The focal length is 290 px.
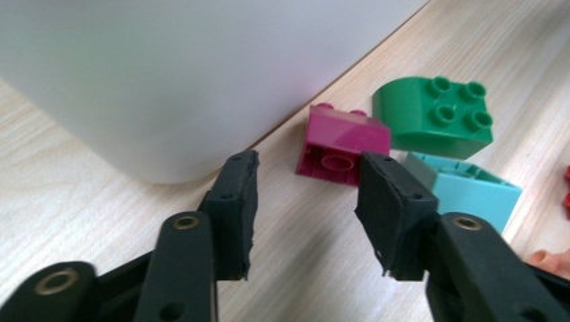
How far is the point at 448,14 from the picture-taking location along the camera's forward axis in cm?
19.2

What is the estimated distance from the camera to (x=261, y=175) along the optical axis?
132 mm

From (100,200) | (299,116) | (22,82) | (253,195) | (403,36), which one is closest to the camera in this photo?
(22,82)

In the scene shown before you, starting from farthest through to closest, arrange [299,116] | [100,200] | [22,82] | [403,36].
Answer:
[403,36]
[299,116]
[100,200]
[22,82]

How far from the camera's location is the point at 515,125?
6.13 inches

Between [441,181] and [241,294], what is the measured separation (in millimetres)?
83

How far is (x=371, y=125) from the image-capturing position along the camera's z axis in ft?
0.33

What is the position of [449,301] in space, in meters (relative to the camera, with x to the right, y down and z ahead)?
(0.036, 0.030, 0.062)

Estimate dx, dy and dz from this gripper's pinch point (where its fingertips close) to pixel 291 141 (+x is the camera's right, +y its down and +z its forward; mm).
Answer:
(-7, -16, 28)

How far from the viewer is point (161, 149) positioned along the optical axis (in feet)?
0.29

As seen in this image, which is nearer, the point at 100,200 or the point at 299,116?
the point at 100,200

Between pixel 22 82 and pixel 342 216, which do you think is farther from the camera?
pixel 342 216

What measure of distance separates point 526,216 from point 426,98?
0.234 ft

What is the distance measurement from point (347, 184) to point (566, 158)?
0.12 m

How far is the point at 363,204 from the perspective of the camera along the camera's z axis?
0.301ft

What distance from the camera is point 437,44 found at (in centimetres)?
17.8

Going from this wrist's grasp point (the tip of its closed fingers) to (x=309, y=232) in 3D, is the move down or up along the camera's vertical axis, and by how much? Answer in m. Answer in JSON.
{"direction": "down", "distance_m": 0.024}

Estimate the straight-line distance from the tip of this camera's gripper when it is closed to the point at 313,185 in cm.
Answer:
2.0

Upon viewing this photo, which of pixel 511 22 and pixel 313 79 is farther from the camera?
pixel 511 22

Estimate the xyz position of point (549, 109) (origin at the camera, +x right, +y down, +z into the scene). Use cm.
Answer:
(14.9, -2.9, 16.2)

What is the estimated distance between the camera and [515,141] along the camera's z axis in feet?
0.49

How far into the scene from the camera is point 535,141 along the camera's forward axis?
15.2 cm

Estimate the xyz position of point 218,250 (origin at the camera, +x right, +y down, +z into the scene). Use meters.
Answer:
(-0.017, 0.024, 0.076)

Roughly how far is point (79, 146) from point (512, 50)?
9.83 inches

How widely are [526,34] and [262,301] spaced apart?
229 mm

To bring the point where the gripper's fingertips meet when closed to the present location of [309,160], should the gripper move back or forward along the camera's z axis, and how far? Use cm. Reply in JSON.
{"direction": "forward", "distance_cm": 1.9}

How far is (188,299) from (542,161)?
179mm
